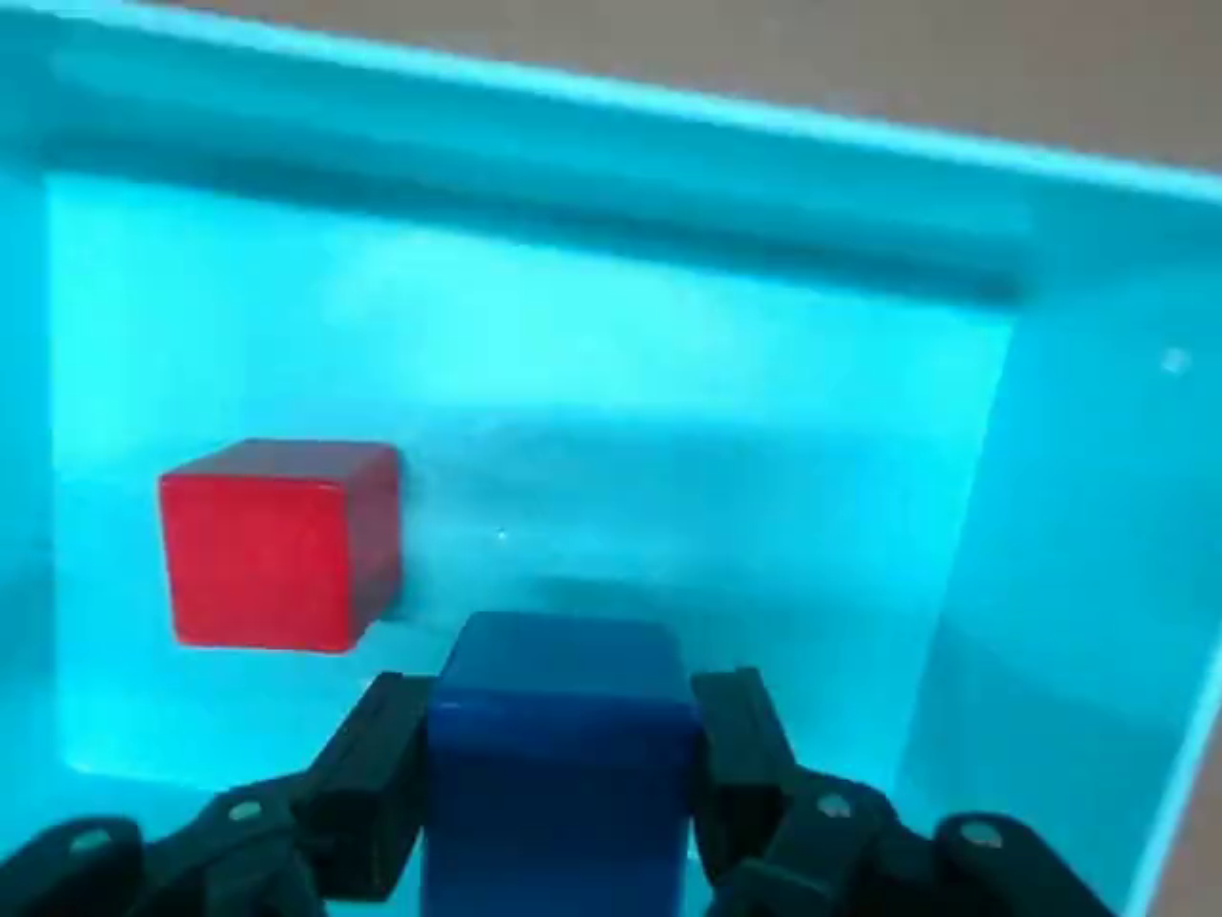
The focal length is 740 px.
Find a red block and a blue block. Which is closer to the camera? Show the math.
Red block: at (277, 547), depth ≈ 18.9 cm
Blue block: at (558, 767), depth ≈ 12.3 cm
Depths: 12.3 < 18.9
Answer: blue block
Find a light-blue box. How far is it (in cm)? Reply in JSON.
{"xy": [650, 346], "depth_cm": 23.0}
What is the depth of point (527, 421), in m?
0.235
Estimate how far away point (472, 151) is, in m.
0.177
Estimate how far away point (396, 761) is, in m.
0.110
